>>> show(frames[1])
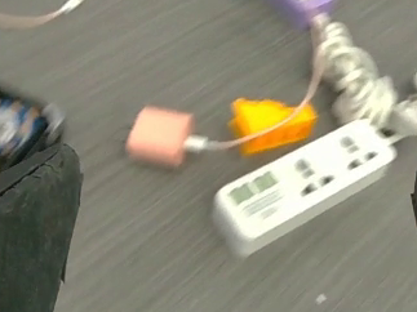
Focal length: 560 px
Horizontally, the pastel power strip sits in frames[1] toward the right.
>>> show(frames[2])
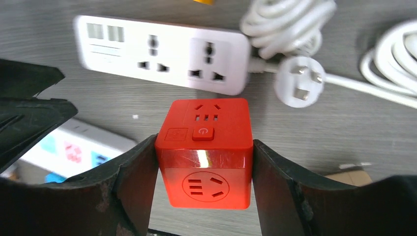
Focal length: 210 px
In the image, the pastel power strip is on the left.
